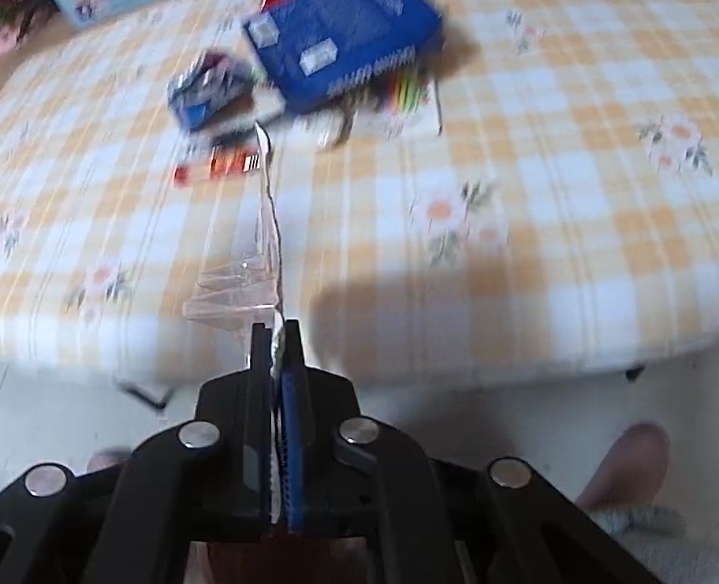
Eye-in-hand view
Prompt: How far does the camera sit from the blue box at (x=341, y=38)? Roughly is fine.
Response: 35 centimetres.

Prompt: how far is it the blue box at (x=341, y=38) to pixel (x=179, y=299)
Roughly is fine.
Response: 24 centimetres.

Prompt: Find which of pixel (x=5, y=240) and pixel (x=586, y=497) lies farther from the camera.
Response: Pixel (x=586, y=497).

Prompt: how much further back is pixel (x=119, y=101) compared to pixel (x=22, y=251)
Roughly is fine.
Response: 10 centimetres.

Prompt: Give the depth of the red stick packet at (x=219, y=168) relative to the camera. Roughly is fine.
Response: 39 centimetres.

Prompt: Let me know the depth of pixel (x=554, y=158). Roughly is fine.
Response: 32 centimetres.

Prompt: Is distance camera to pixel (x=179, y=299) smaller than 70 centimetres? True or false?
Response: True.

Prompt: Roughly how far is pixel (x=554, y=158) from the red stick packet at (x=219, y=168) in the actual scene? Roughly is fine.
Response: 27 centimetres.

